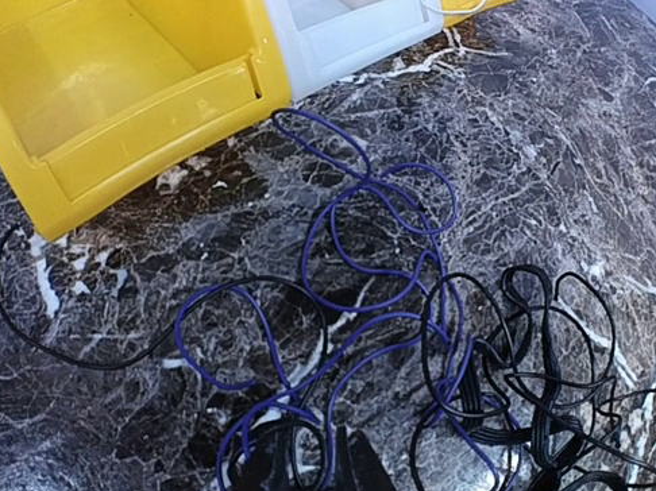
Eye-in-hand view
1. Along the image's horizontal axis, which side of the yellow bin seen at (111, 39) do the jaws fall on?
Right
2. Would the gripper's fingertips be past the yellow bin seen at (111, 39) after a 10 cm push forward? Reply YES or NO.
NO
